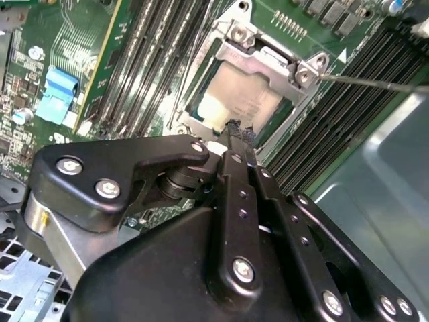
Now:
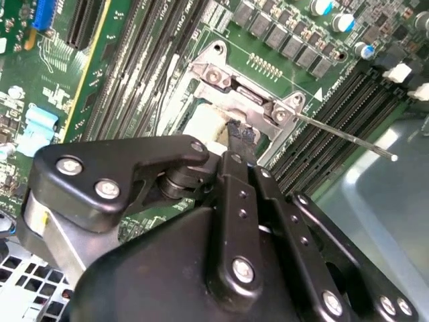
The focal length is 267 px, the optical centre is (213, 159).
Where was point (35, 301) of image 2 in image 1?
[49, 276]
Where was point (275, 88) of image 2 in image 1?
[299, 49]
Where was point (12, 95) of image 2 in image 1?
[32, 56]
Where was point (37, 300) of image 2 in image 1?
[51, 275]
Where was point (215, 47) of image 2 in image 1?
[240, 4]
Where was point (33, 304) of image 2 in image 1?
[47, 279]
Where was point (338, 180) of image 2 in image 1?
[358, 147]
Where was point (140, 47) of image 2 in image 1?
[164, 4]
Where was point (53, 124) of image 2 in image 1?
[73, 88]
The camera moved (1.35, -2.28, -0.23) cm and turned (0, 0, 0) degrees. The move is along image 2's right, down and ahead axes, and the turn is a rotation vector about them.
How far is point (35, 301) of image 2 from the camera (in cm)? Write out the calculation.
Same point in image 1: (49, 276)
Lens distortion: small
Corrected for the turn = (49, 276) rotated by (0, 0, 0) degrees = (49, 276)
Shift in y = 276 − 301 = -25 px
Pixels from centre = 276 − 159 = 117 px
Depth = (focal length × move down − pixels from centre × move ahead) / shift = (267 × (-2.28) − 117 × (-0.23)) / (-25) = (-608.76 − (-26.91)) / (-25) = -581.85 / (-25) = 23.3 cm
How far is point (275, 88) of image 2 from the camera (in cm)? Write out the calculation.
Same point in image 1: (299, 49)
Lens distortion: small
Corrected for the turn = (299, 49) rotated by (0, 0, 0) degrees = (299, 49)
Shift in y = 49 − 88 = -39 px
Pixels from centre = 49 − 159 = -110 px
Depth = (focal length × move down − pixels from centre × move ahead) / shift = (267 × (-2.28) − (-110) × (-0.23)) / (-39) = (-608.76 − 25.3) / (-39) = -634.06 / (-39) = 16.3 cm
